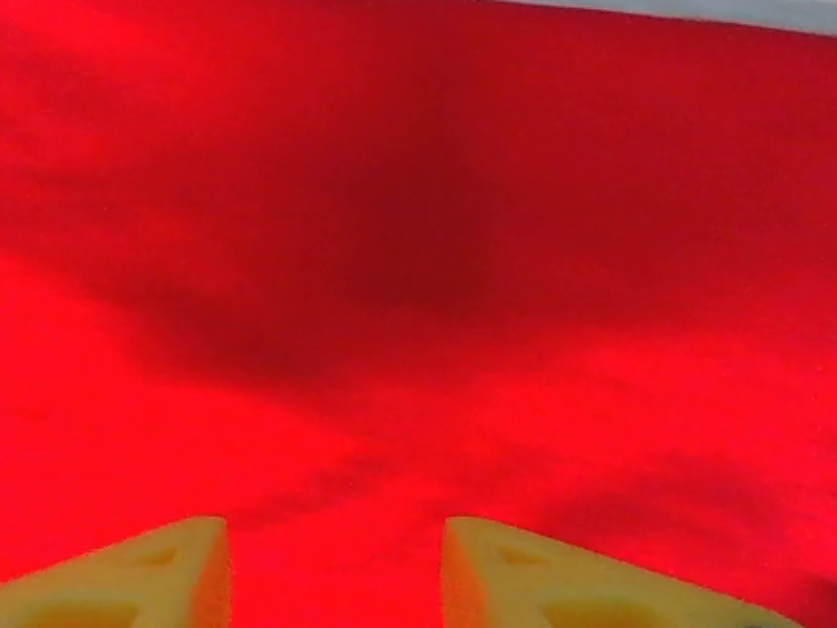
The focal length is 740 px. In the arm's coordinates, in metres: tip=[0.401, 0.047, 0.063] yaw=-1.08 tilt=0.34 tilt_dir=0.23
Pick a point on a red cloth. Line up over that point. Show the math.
Red cloth: at (106, 251)
Spot straight below the gripper: (311, 429)
Error right in the picture ≈ -0.037 m
Error up in the picture ≈ 0.035 m
Picture right, in the arm's axes = (cos(yaw), sin(yaw)) = (cos(-1.08), sin(-1.08)) = (0.471, -0.882)
Picture up, in the arm's axes = (-sin(yaw), cos(yaw)) = (0.882, 0.471)
Move = error right × picture right + error up × picture up = -0.037 × (0.471, -0.882) + 0.035 × (0.882, 0.471) = (0.013, 0.049) m
New position = tip + move = (0.401, 0.047) + (0.013, 0.049) = (0.414, 0.096) m
Length of the move = √(0.013² + 0.049²) = 0.051 m
Lined up before the move (within 0.02 m)? 0.051 ≥ 0.02, so no
